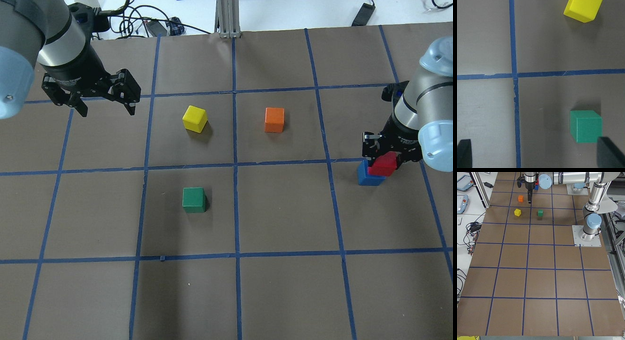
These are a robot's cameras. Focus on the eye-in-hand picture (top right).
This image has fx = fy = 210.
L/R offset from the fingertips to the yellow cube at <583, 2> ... right by 106 mm
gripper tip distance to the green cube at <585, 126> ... 262 mm
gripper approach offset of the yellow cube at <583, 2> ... 218 mm
